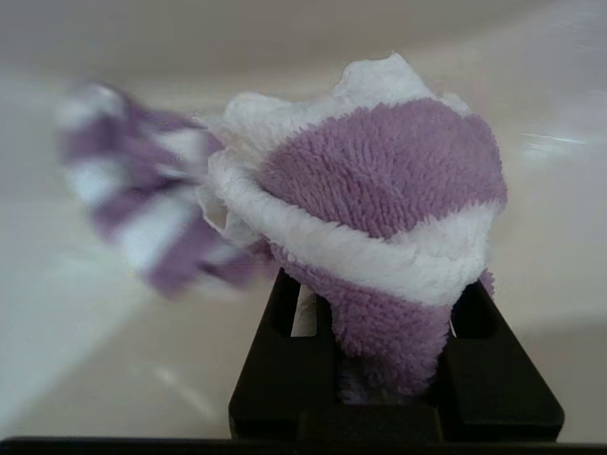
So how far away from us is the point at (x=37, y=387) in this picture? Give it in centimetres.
27.1 centimetres
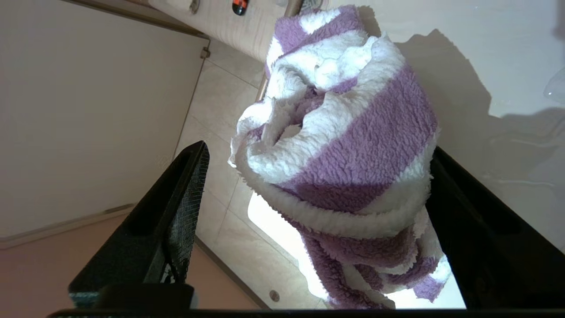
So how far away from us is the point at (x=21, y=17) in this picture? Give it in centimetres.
82.3 centimetres
